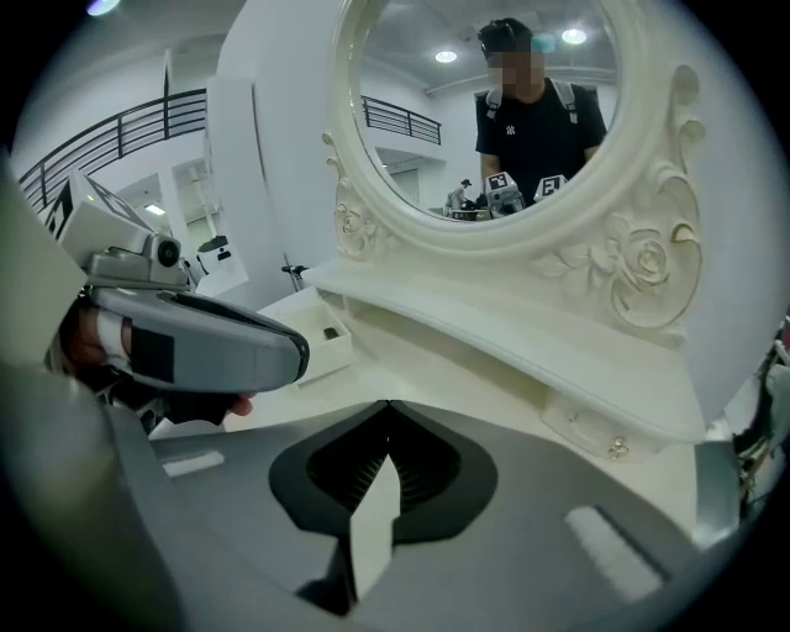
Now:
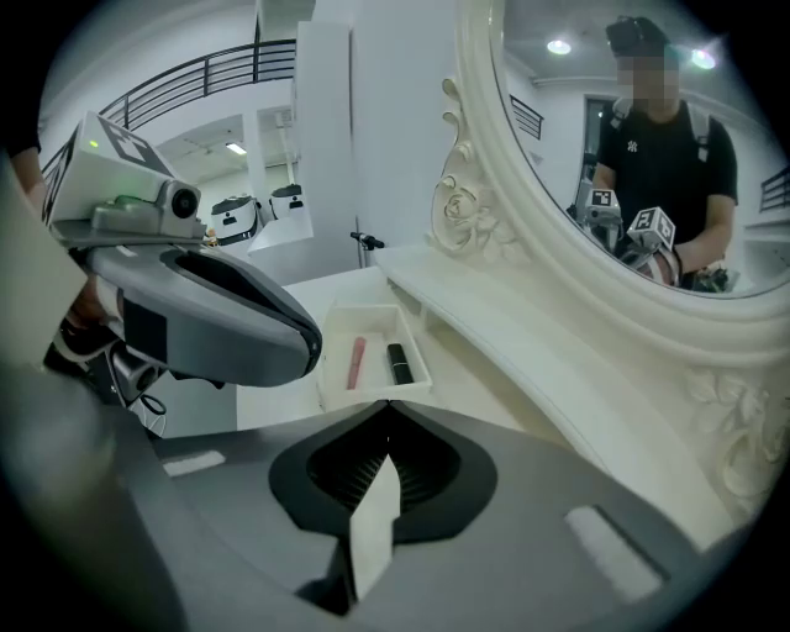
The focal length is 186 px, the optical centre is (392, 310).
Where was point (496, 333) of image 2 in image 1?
[385, 293]
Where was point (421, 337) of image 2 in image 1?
[350, 322]
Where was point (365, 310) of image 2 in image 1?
[302, 312]
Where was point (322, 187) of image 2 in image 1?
[249, 233]
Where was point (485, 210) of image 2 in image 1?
[368, 221]
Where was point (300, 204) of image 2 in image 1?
[228, 254]
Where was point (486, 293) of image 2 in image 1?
[382, 275]
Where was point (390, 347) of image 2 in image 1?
[326, 331]
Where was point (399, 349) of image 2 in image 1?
[333, 331]
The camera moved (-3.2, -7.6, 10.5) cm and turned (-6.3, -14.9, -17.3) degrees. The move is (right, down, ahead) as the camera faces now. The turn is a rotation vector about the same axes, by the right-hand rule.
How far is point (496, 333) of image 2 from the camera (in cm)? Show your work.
Match in image 1: (385, 293)
Lens distortion: too large to triangulate
Depth by eye ~ 18.1 cm
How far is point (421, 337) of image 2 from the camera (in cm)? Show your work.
Match in image 1: (350, 322)
Lens distortion: small
With the camera's turn undone = (350, 322) rotated by (6.3, 14.9, 17.3) degrees = (400, 296)
Shift in y = 296 - 337 = -41 px
Pixels from centre = 296 - 310 = -14 px
Depth = (focal length * move down - pixels from centre * move ahead) / shift = (186 * (-7.6) - (-14) * 10.5) / (-41) = (-1413.6 - (-147)) / (-41) = -1266.6 / (-41) = 30.9 cm
